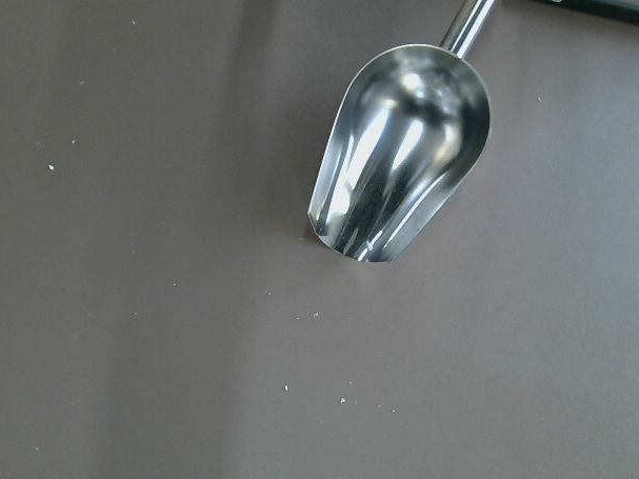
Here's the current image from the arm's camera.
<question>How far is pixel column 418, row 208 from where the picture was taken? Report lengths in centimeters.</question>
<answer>33.2 cm or so.</answer>
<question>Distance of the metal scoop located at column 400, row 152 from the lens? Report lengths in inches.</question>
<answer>13.0 in from the camera.</answer>
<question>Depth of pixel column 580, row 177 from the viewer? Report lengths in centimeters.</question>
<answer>It's about 36.4 cm away.</answer>
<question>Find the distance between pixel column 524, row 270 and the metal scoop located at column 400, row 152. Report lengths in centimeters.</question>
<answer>roughly 12.9 cm</answer>
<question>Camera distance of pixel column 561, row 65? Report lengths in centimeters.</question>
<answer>It's 36.5 cm away.</answer>
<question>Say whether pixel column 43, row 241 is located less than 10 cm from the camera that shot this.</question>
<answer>No</answer>
